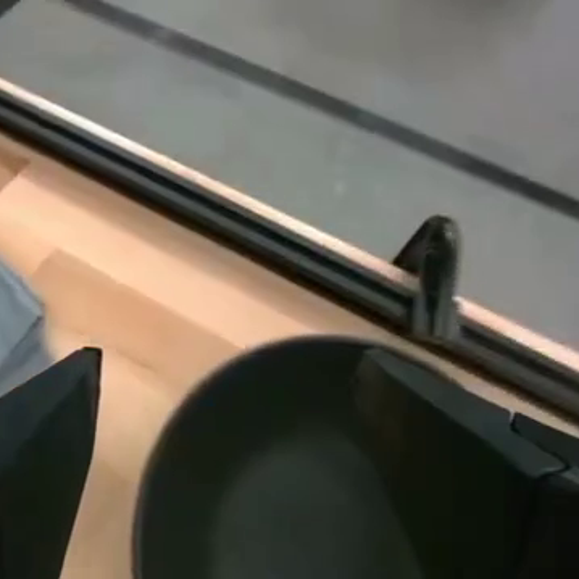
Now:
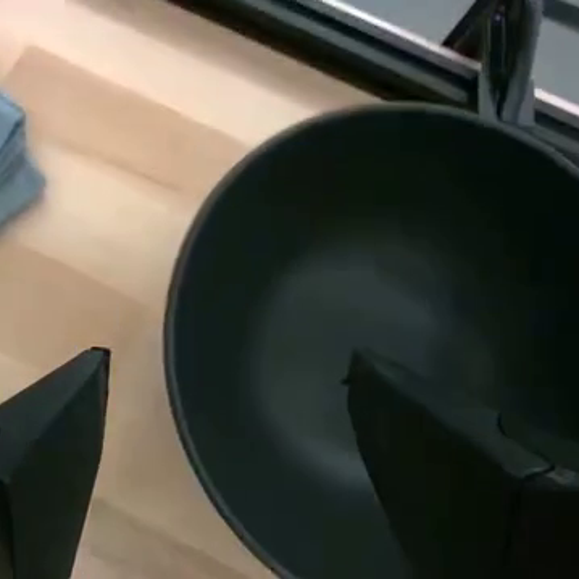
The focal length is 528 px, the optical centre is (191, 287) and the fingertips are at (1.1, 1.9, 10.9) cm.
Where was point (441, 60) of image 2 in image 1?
[387, 283]
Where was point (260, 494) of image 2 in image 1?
out of view
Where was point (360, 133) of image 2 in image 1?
[325, 355]
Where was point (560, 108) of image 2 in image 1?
[480, 323]
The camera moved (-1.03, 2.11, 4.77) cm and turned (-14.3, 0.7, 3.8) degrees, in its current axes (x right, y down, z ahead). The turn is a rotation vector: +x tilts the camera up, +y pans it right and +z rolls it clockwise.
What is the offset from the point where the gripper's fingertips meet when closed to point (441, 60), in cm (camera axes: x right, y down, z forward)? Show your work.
Same point in image 1: (387, 283)
Lens distortion: small
Corrected for the turn = (387, 283) rotated by (14.3, -0.7, -3.8) degrees = (382, 135)
Disparity in y = 135 − 60 = 75 px
Pixels from centre = 135 − 287 = -152 px
Depth = (focal length × move down − pixels from centre × move ahead) / disparity = (528 × 2.11 − (-152) × 4.77) / 75 = (1114.08 − (-725.04)) / 75 = 1839.12 / 75 = 24.5 cm
Right of the camera = (x − centre x) × depth / focal length = (441 − 191) × 24.5 / 528 = 11.6 cm
Down from the camera = (y − centre y) × depth / focal length = (60 − 287) × 24.5 / 528 = -10.5 cm
Offset = (right, down, depth) − fingertips = (11.6, -10.5, 24.5) − (1.1, 1.9, 10.9) = (10.5, -12.4, 13.6) cm
Between the fingers? no
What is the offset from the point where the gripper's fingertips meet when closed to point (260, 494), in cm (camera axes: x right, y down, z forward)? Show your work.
Same point in image 1: out of view, so can't triangulate
Depth ≈ 16.1 cm
Right of the camera = (x − centre x) × depth / focal length = (260 − 191) × 16.1 / 528 = 2.1 cm
Down from the camera = (y − centre y) × depth / focal length = (494 − 287) × 16.1 / 528 = 6.3 cm
Offset = (right, down, depth) − fingertips = (2.1, 6.3, 16.1) − (1.1, 1.9, 10.9) = (1.0, 4.4, 5.2) cm
Between the fingers? no
